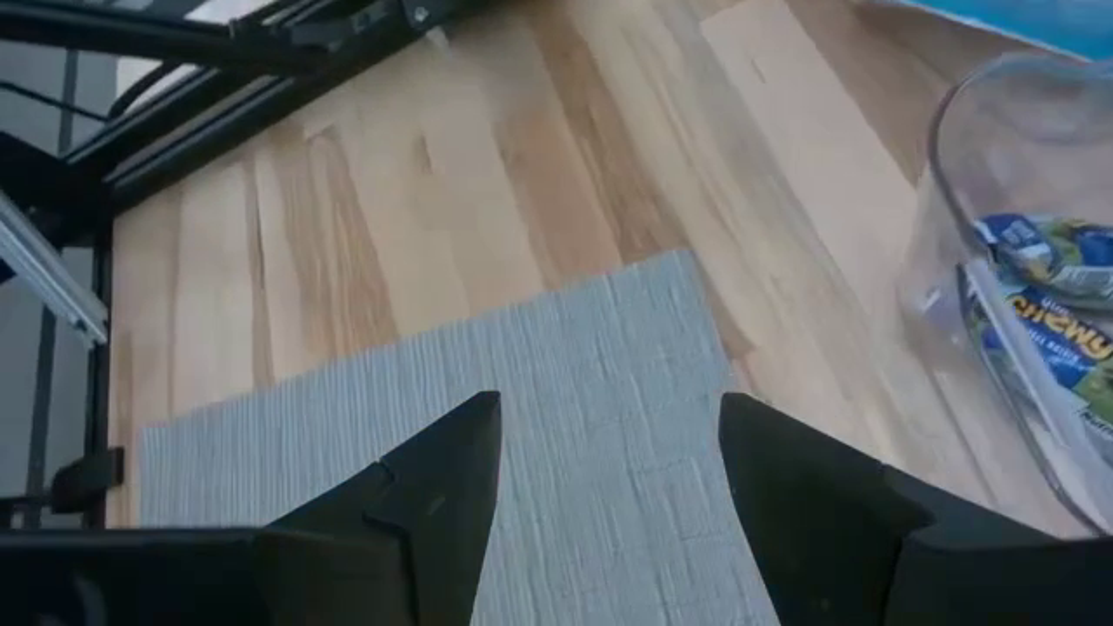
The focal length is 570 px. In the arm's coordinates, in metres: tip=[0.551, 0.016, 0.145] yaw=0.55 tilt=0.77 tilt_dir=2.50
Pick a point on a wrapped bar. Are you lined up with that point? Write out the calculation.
Wrapped bar: at (1053, 322)
Spot straight below the gripper: (701, 472)
Error right in the image ≈ 0.127 m
Error up in the image ≈ 0.045 m
Image right, in the arm's axes = (cos(yaw), sin(yaw)) = (cos(0.55), sin(0.55)) = (0.853, 0.523)
Image up, in the arm's axes = (-sin(yaw), cos(yaw)) = (-0.523, 0.853)
Move = error right × image right + error up × image up = 0.127 × (0.853, 0.523) + 0.045 × (-0.523, 0.853) = (0.085, 0.105) m
Target = tip + move = (0.551, 0.016) + (0.085, 0.105) = (0.636, 0.121) m
Distance to move = √(0.085² + 0.105²) = 0.135 m
Lined up (within 0.02 m)? 0.135 ≥ 0.02, so no
